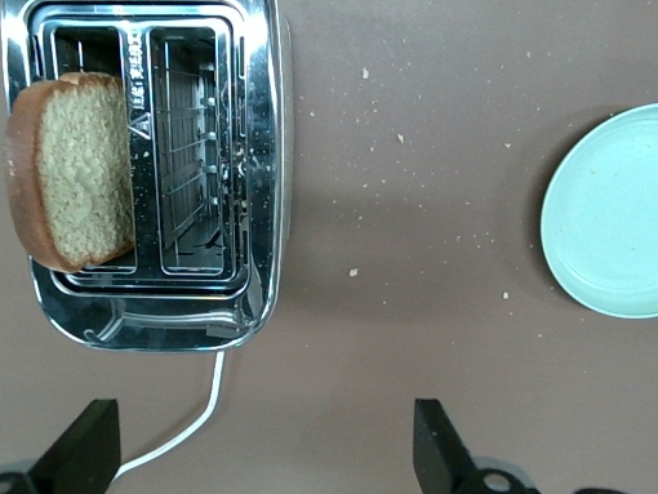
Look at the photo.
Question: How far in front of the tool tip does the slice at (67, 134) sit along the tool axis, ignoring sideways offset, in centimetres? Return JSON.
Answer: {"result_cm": 9.6}

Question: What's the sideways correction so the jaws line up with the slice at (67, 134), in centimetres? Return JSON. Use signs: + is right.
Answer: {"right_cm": -10.7}

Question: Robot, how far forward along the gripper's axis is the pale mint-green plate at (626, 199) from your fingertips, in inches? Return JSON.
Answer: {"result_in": 11.9}

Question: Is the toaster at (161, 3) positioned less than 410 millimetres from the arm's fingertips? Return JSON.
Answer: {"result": true}

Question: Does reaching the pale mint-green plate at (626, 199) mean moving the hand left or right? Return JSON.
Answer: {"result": "right"}

